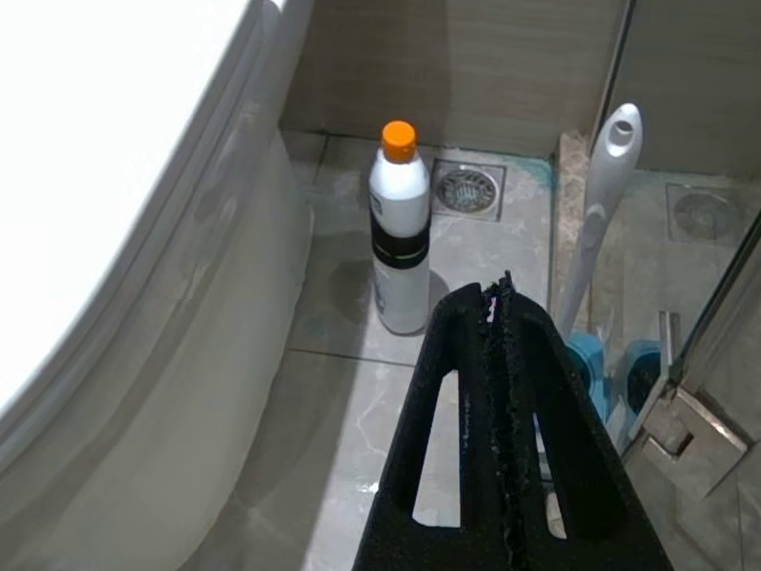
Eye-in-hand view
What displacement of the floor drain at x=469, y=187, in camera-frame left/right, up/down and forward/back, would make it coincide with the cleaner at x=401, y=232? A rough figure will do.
Left by 90 millimeters, then down by 107 millimeters, then back by 283 millimeters
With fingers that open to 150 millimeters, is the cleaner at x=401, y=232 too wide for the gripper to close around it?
No
